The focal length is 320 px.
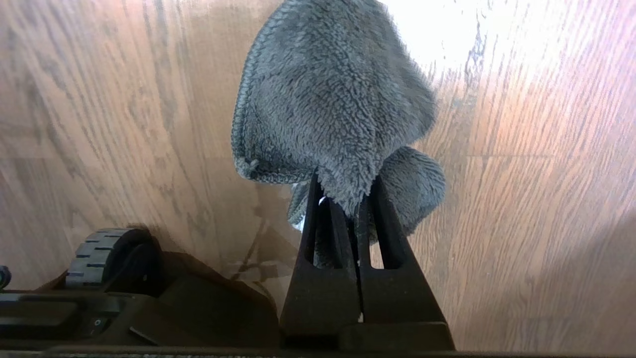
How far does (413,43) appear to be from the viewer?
1.293 ft

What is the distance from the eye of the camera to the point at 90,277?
414 mm

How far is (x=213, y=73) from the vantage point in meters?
0.42

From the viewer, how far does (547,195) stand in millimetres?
478

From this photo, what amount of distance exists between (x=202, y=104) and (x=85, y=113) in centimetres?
17.3

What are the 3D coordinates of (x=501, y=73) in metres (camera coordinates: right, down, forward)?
(0.235, -0.135, 0.405)

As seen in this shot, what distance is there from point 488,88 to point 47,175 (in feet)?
2.17

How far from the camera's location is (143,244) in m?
0.50

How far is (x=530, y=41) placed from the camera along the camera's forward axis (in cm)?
38.8

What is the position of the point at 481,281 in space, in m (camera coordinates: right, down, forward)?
(0.290, 0.178, 0.558)

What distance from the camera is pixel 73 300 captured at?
35.9 centimetres

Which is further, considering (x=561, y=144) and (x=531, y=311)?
(x=531, y=311)

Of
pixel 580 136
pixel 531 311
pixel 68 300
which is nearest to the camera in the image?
pixel 68 300

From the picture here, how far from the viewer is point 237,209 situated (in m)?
0.51

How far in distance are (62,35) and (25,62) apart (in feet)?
0.24

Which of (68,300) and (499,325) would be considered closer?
(68,300)

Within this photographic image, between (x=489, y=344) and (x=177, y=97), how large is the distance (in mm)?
703

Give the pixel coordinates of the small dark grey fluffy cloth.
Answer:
(328, 99)
